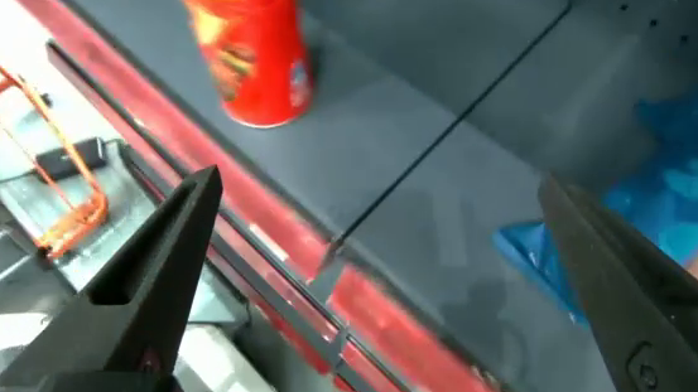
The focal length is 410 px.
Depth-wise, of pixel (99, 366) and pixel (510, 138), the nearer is pixel (99, 366).
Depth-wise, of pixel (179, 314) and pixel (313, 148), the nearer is pixel (179, 314).
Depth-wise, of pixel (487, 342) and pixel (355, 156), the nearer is pixel (487, 342).
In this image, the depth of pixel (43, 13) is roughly 37.8 cm.
